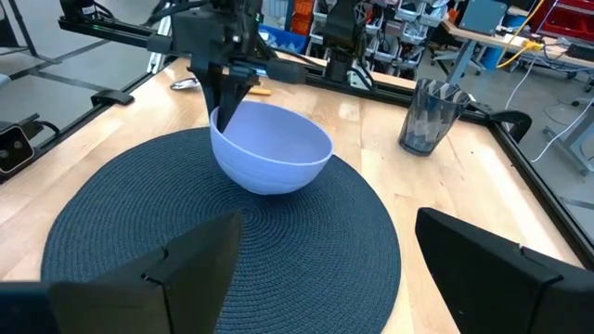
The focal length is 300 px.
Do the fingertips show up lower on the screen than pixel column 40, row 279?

no

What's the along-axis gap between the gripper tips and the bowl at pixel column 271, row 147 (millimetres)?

about 314 mm

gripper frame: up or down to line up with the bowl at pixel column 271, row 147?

down

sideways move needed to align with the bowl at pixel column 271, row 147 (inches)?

1.9 in left

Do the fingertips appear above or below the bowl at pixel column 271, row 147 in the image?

below

